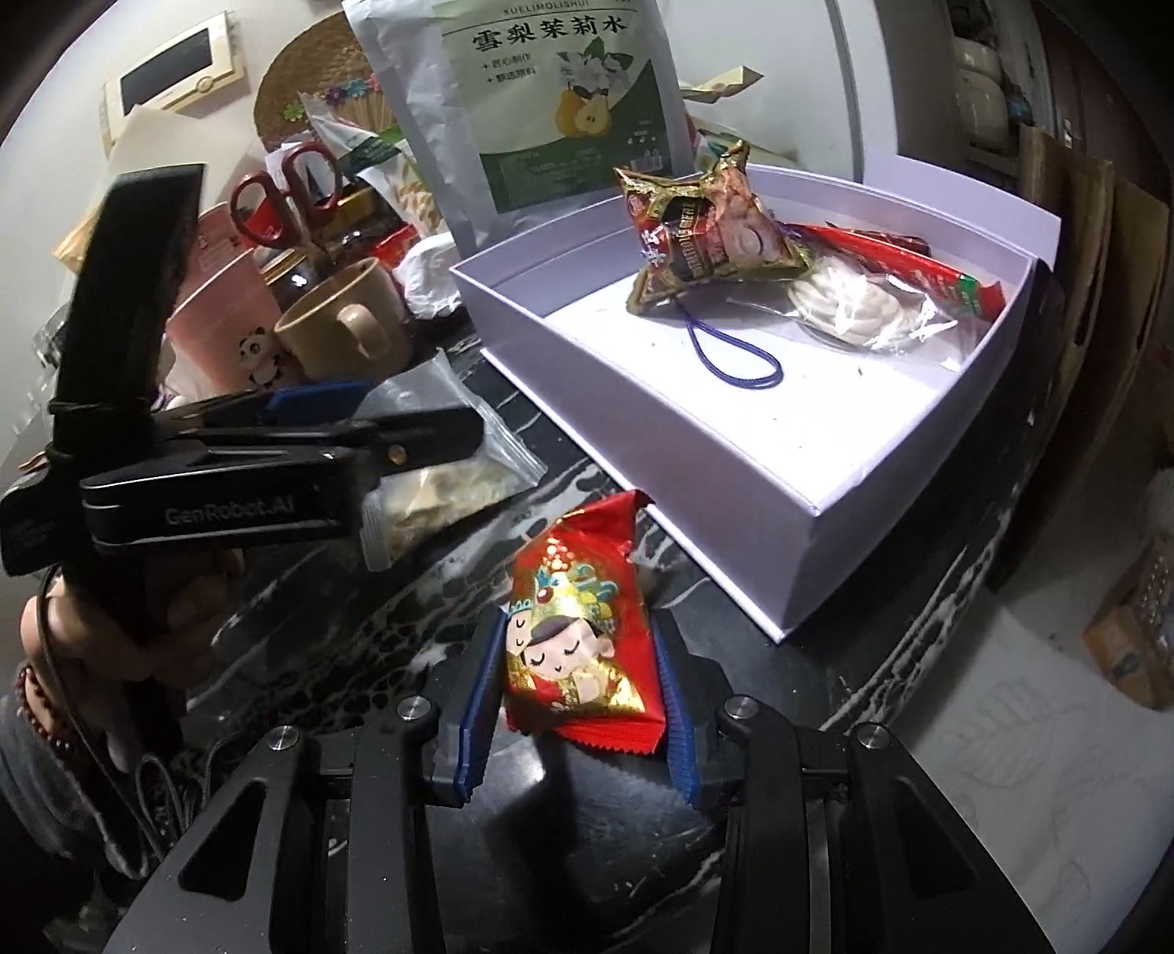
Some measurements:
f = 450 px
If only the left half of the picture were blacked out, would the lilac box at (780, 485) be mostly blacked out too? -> No.
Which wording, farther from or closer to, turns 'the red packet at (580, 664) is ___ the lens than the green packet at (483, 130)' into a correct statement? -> Closer to.
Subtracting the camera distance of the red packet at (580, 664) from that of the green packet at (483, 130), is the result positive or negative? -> Positive.
